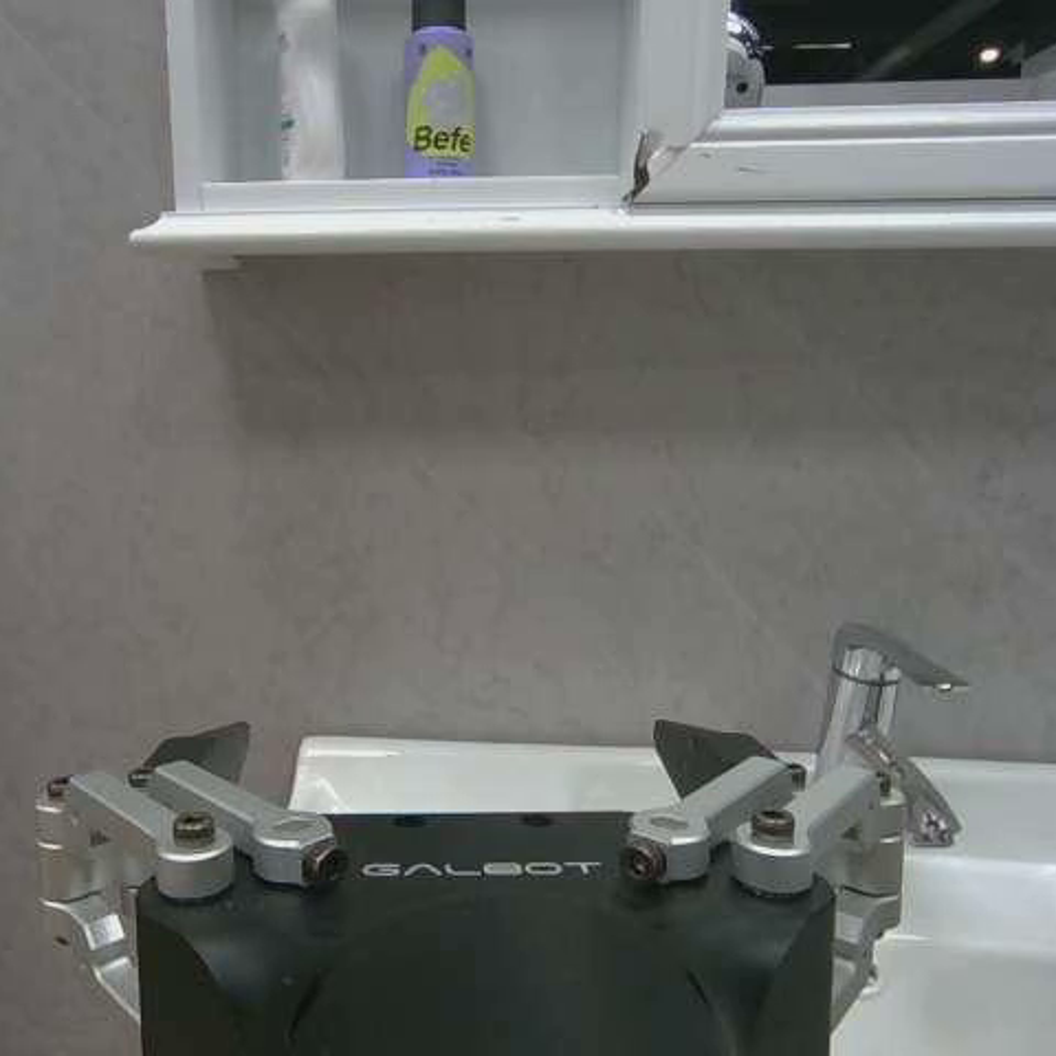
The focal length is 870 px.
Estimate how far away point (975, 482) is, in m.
0.612
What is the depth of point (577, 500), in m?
0.642
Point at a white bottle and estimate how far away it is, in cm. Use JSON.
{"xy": [309, 38], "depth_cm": 52.5}
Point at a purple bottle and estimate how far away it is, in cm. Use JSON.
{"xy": [441, 133], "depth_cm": 52.3}
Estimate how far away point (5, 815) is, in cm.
75.5
